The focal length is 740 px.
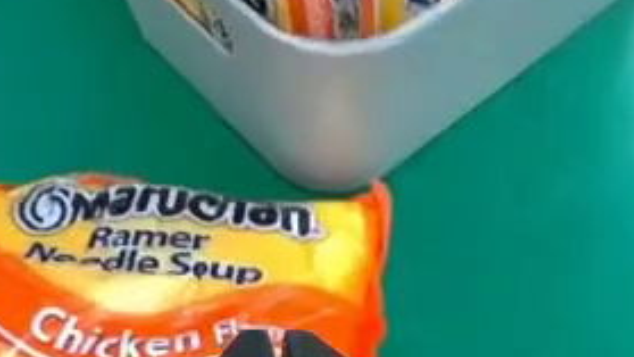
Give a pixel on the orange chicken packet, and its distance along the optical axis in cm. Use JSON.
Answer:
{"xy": [132, 351], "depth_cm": 17.6}

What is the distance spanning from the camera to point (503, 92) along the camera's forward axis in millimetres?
268

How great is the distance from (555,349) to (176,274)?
112 mm

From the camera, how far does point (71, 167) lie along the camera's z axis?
25.3cm

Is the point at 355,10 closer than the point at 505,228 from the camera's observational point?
Yes

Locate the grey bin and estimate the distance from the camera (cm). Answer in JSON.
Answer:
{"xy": [451, 32], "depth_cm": 19.3}

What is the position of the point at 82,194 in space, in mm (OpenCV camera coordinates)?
(-69, 4, 213)

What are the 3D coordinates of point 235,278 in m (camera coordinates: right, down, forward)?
(-0.022, 0.026, 0.192)

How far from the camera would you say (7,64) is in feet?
0.908

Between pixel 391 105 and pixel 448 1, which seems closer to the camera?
pixel 448 1

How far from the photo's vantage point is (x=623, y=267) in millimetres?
235

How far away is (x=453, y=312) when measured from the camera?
0.227 meters

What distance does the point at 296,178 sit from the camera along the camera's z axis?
24.0 centimetres

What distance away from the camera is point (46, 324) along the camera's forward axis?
0.180 meters

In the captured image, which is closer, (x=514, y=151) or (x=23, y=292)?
(x=23, y=292)

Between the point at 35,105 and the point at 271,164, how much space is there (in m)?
0.093

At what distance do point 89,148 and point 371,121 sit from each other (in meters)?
0.108

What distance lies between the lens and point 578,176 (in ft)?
0.826

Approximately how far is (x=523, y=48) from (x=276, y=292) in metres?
0.117
